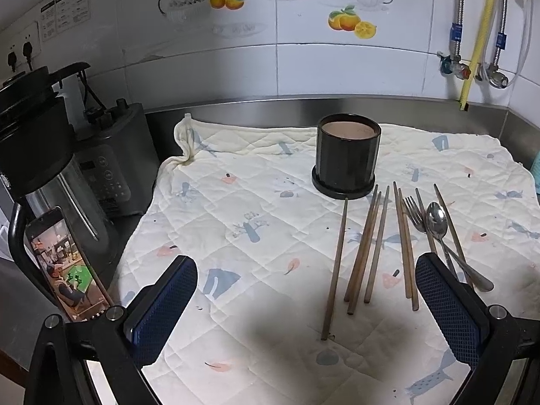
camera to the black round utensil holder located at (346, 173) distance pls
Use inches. 16.2 in.
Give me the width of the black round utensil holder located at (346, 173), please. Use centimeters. 9.7 cm.
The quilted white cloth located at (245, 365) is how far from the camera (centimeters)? 21.8 cm.
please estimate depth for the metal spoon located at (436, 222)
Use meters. 0.354 m.
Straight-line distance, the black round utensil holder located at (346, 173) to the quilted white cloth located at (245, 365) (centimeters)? 30.5 cm.
